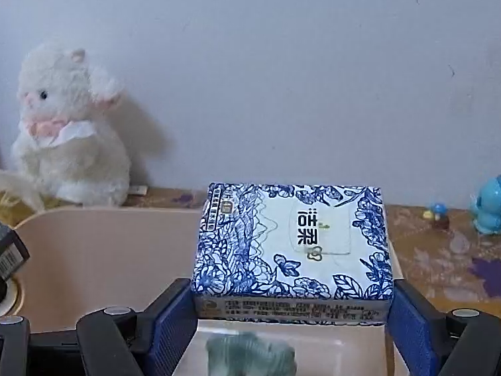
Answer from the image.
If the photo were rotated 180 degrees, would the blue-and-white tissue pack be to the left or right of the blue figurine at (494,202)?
right
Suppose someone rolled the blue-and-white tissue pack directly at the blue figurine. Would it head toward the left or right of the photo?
right
